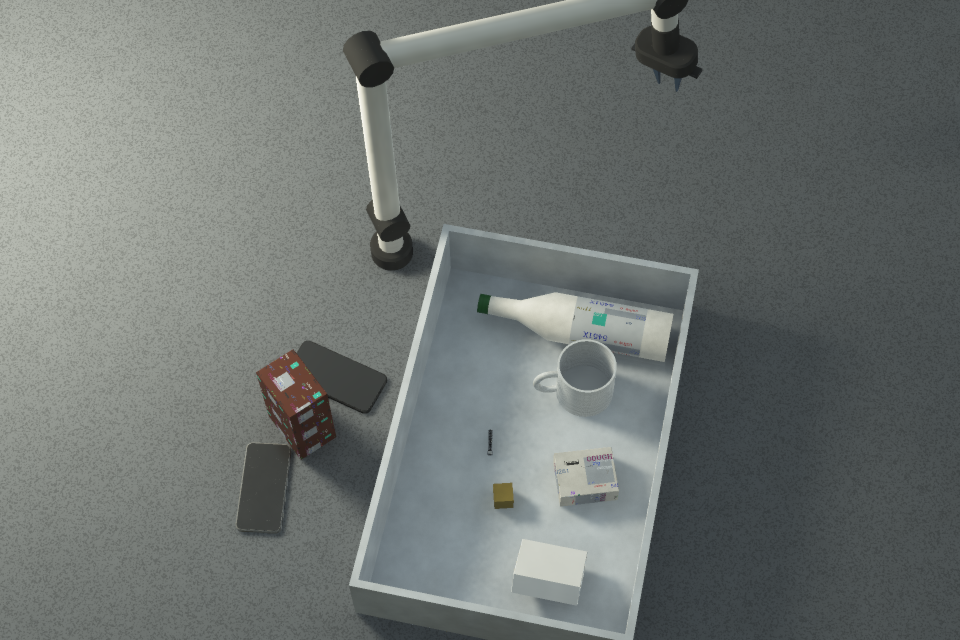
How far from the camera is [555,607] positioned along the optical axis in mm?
2461

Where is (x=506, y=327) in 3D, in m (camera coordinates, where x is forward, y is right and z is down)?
(2.677, 0.042, 0.012)

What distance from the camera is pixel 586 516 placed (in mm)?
2527

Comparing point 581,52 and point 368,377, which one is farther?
point 581,52

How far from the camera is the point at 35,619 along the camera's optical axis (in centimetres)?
246.5

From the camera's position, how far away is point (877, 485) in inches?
100.32

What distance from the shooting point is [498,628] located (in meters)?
2.385

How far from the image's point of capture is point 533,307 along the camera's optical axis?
8.598 feet

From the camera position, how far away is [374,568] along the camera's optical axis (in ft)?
8.177

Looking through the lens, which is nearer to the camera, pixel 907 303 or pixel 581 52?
pixel 907 303

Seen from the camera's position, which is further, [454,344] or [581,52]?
[581,52]

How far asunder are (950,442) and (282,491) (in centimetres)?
101.7

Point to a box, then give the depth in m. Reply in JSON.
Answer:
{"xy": [585, 476], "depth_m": 2.518}

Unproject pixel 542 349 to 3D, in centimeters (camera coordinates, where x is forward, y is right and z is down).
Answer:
(265.8, 9.8, 4.6)

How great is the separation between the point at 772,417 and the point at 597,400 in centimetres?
27.7

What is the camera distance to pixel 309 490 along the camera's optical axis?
2554 millimetres

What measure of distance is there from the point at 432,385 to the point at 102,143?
724mm

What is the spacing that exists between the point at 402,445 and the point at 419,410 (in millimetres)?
80
